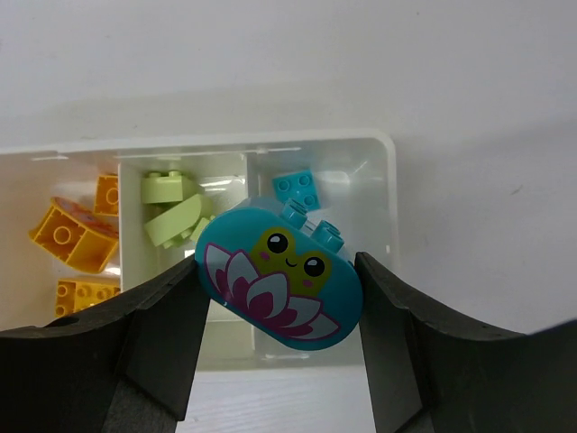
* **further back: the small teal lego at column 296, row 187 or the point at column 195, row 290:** the small teal lego at column 296, row 187
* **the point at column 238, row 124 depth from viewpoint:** 29.8 cm
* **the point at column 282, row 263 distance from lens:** 12.1 cm
